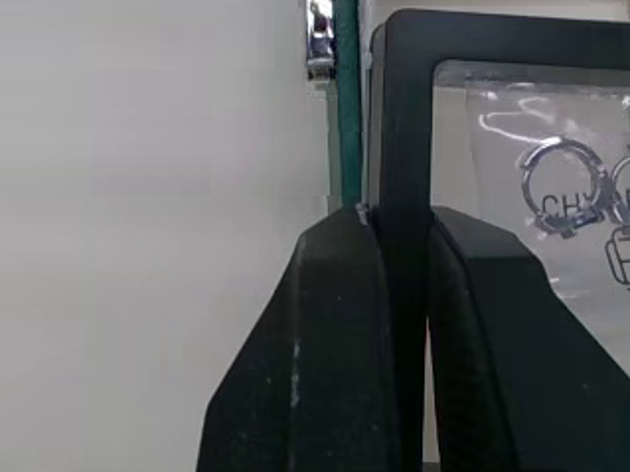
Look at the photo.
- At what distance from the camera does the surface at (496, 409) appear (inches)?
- 2.5 in.
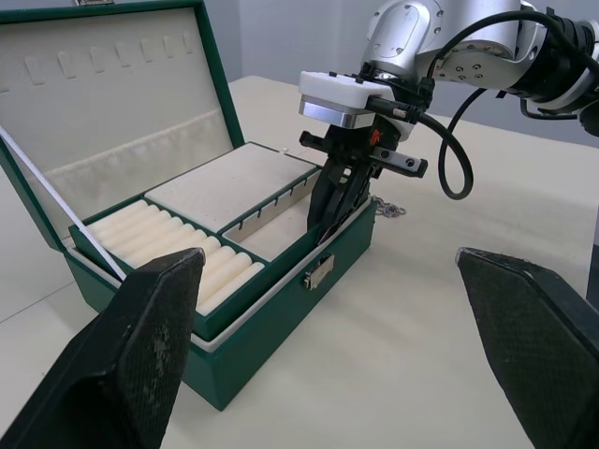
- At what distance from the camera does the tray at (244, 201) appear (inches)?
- 12.7 in.
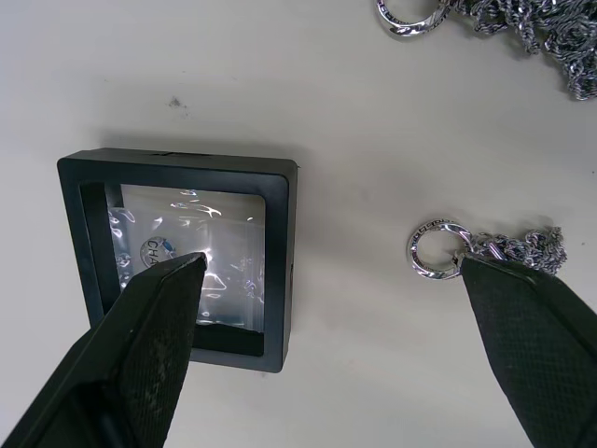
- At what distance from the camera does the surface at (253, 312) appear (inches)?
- 5.7 in.
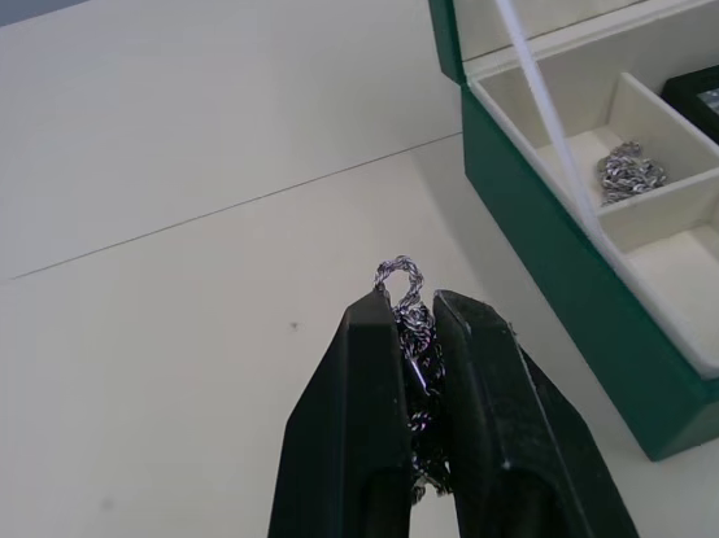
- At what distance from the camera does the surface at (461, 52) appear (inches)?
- 9.2 in.
